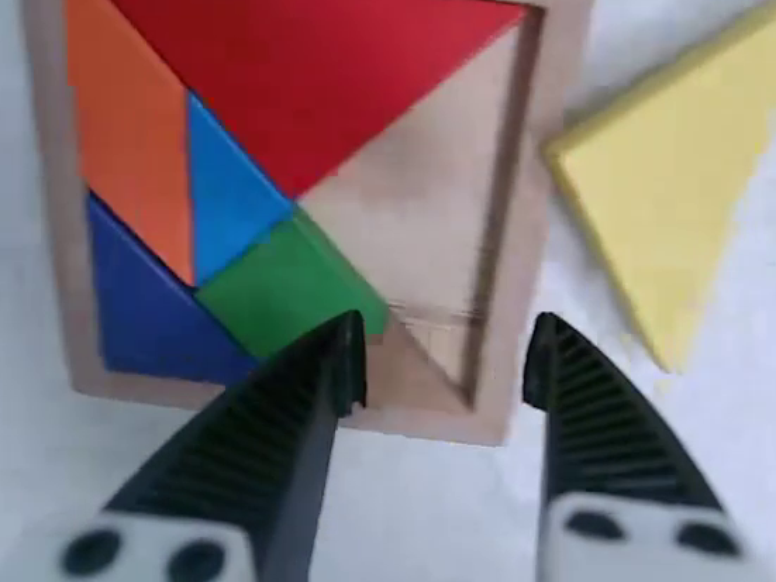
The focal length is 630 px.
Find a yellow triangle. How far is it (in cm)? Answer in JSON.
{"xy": [695, 175], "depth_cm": 14.6}
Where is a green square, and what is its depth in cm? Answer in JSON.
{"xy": [286, 288], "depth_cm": 16.2}
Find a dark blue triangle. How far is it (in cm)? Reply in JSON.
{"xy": [145, 314], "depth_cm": 16.8}
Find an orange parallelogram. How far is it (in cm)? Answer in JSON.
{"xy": [126, 117], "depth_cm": 15.1}
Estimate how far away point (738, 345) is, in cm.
17.0
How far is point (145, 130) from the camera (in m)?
0.15
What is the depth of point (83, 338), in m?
0.17
